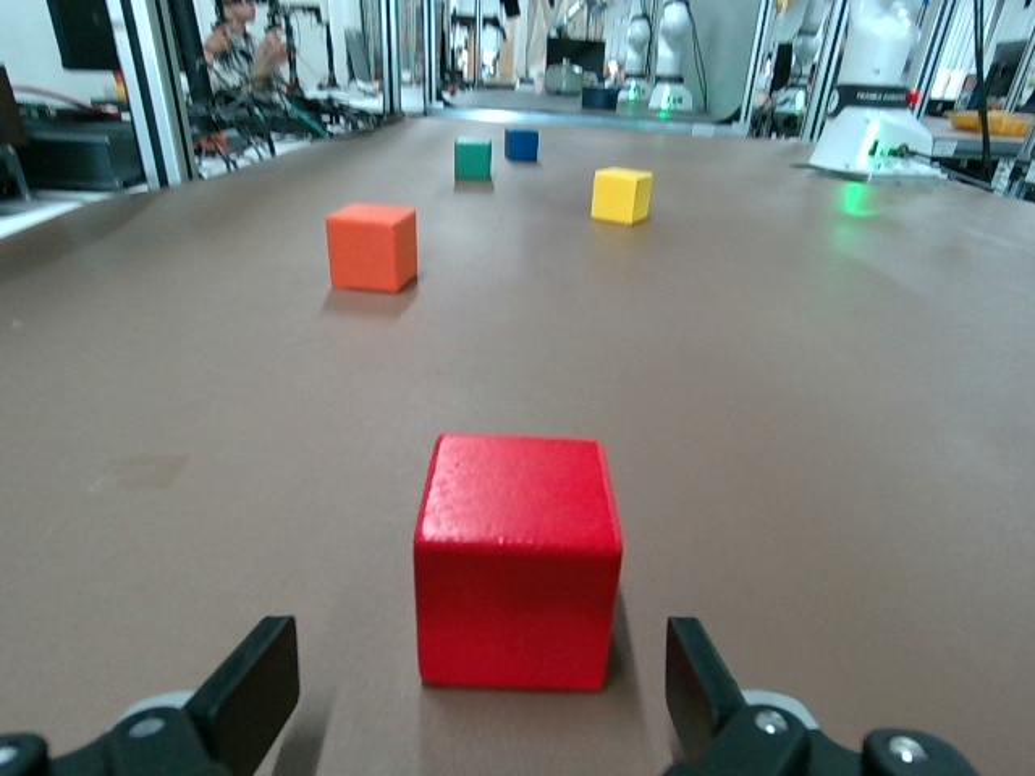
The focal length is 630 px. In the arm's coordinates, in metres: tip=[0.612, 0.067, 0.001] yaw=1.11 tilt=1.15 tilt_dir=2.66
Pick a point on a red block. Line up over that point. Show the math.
Red block: at (518, 556)
Where the gripper would land: (483, 631)
Gap right in the picture ≈ 0.009 m
Gap up in the picture ≈ -0.007 m, ignoring height (the point only appears above the landing spot because of the viewpoint)
Picture right, in the arm's axes = (cos(yaw), sin(yaw)) = (cos(1.11), sin(1.11)) = (0.445, 0.896)
Picture up, in the arm's axes = (-sin(yaw), cos(yaw)) = (-0.896, 0.445)
Move = gap right × picture right + gap up × picture up = 0.009 × (0.445, 0.896) + (-0.007) × (-0.896, 0.445) = (0.010, 0.005) m
Goal = tip + move = (0.612, 0.067) + (0.010, 0.005) = (0.622, 0.072) m
Length of the move = √(0.010² + 0.005²) = 0.011 m
Lined up before the move (within 0.02 m)? 0.011 < 0.02, so yes
